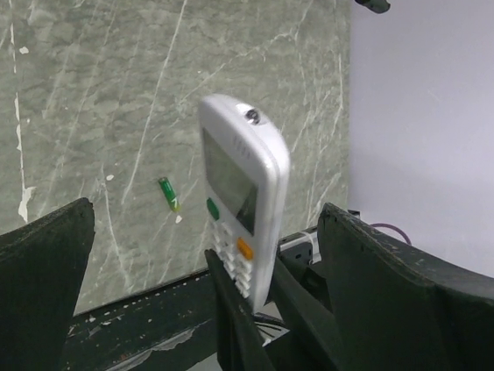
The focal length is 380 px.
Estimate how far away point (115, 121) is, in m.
0.39
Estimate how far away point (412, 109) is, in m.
0.68
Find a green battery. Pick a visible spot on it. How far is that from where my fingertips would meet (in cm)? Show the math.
Where the fingertips would meet: pixel (206, 207), depth ≈ 14.9 cm
Green battery: pixel (172, 199), depth ≈ 44.5 cm
Forward = object depth - fingertip depth = 44.5 - 14.9 = 29.6 cm
Right of the fingertips ≈ -5.2 cm
Down from the fingertips ≈ 2.5 cm
Straight-line distance = sqrt(forward^2 + right^2 + down^2) = sqrt(29.6^2 + (-5.2)^2 + 2.5^2) = 30.2 cm
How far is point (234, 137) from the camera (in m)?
0.13
